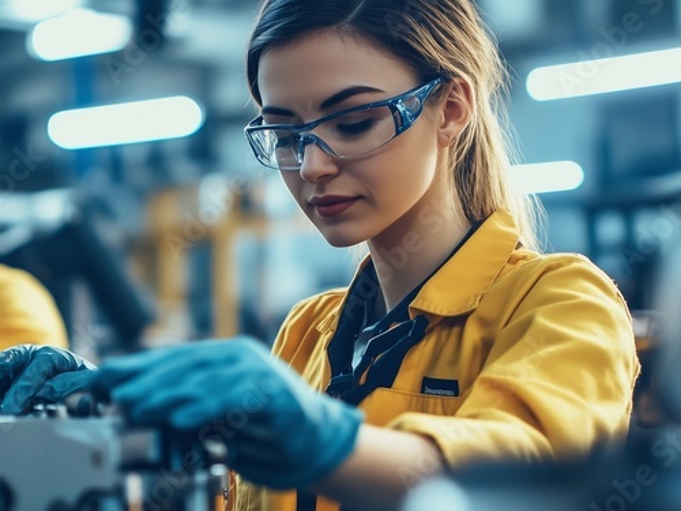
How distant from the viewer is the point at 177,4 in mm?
4123

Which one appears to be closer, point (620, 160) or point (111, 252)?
point (111, 252)

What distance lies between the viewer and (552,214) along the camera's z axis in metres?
5.20

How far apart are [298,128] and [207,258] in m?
7.60

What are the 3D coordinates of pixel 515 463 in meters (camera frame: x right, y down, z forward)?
(0.16, 0.20, 1.03)

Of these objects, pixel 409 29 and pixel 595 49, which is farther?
pixel 595 49

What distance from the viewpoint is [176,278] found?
854 centimetres

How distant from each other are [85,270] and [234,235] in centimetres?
364

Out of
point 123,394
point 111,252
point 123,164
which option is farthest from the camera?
point 123,164

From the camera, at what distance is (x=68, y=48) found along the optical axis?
535cm

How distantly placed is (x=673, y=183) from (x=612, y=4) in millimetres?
1553

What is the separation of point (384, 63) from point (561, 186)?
438 centimetres

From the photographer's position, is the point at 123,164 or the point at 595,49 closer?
the point at 595,49

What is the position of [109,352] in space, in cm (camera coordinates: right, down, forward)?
(-91, 38, 429)

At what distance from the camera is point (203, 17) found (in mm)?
8016

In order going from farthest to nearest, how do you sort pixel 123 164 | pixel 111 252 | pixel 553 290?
pixel 123 164, pixel 111 252, pixel 553 290

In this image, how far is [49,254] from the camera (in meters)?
4.02

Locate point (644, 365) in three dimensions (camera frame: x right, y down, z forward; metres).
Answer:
(0.70, 0.25, 2.52)

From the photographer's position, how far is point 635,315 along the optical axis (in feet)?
9.62

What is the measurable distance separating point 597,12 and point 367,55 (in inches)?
181

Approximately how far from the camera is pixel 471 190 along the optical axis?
4.95ft

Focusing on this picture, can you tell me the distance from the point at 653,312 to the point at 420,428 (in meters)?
2.13

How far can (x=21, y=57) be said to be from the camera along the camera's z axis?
378 inches
